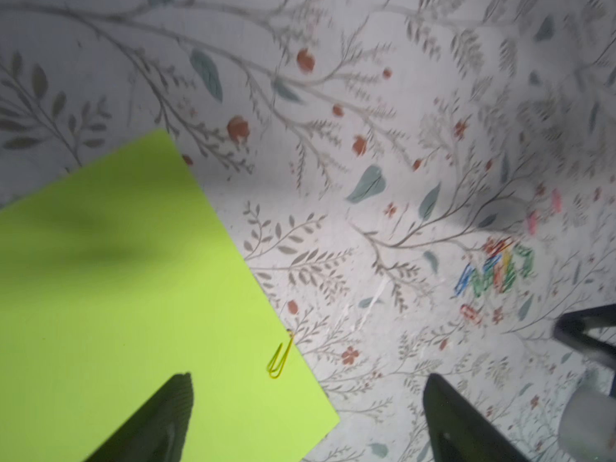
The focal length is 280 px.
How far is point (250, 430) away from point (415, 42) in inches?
10.23

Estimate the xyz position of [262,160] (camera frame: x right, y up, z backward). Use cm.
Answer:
(-2.5, 3.6, -15.3)

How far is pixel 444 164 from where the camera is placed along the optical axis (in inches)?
8.57

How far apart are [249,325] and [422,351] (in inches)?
6.21

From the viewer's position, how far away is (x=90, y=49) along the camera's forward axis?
114mm

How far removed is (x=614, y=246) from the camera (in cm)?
39.3

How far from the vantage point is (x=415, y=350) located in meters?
0.235

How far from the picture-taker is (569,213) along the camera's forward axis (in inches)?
12.57

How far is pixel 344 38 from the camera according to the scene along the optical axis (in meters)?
0.164

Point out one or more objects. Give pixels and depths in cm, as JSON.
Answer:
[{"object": "yellow paperclip", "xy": [281, 360], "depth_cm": 17.7}]

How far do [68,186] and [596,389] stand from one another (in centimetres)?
64.0

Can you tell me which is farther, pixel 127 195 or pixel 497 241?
pixel 497 241

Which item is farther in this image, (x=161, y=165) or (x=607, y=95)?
(x=607, y=95)

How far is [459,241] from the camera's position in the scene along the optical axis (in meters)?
0.240

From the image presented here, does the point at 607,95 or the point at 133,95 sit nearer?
the point at 133,95

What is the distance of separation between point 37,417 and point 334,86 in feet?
0.703

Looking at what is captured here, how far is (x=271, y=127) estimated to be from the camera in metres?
0.153

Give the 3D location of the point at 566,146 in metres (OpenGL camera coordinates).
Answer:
(0.269, 0.083, -0.294)
